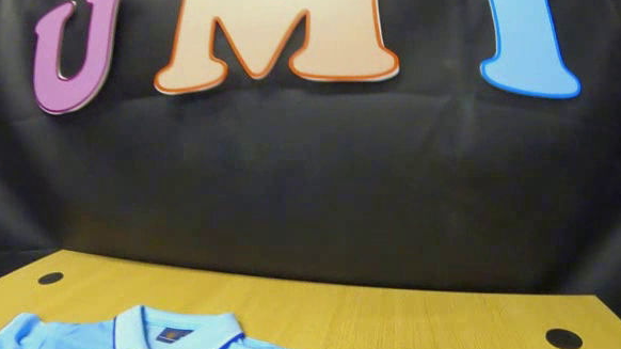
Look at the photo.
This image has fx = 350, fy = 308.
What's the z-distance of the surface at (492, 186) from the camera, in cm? Approx. 44.9cm.
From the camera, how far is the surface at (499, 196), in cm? Approx. 44.9cm.
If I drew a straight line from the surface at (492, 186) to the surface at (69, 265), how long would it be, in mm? Approx. 757mm.
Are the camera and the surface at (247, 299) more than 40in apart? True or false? False.
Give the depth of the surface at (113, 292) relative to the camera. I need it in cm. Approx. 44.1cm.
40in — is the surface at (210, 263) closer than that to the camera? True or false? True.
